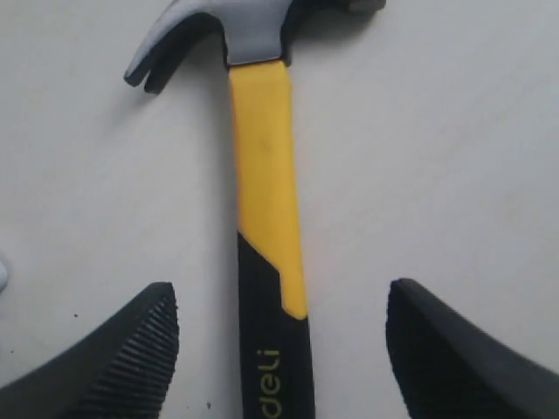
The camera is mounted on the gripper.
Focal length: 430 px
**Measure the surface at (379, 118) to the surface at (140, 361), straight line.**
Approx. 13.2 centimetres.

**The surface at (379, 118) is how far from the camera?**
Approx. 18.0 centimetres.

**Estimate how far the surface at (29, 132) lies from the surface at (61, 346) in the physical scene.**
Approx. 10.9 centimetres.

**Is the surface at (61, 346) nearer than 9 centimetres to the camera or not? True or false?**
False.

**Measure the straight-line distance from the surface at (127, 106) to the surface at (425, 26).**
Approx. 13.8 centimetres.

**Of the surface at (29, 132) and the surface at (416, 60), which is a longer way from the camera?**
The surface at (29, 132).

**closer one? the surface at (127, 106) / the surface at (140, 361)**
The surface at (140, 361).

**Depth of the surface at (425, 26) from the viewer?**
Approx. 17.6 centimetres.

